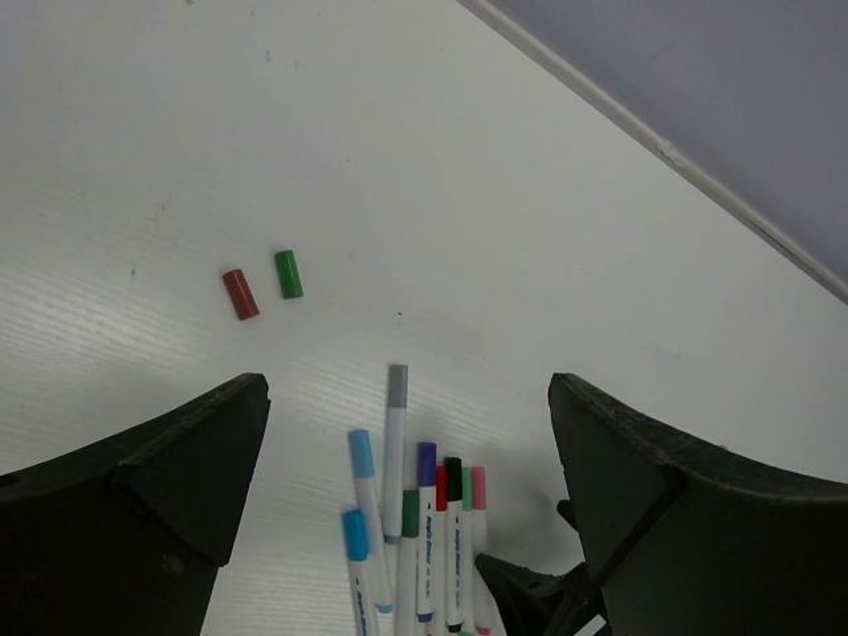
In which direction and by how much should the end effector translate sideways to align with the white pen at pixel (x=399, y=371) (inches)? Use signs: + is left.

+0.5

What about the green cap at pixel (x=411, y=496), within 20 inches of the jaw tips?

yes

Are the gripper fingertips closer than 20 inches to the red cap at pixel (x=440, y=469)?

yes

What is the remaining forward travel for the fingers to reach the white pen at pixel (x=399, y=371) (inches)?

4.8

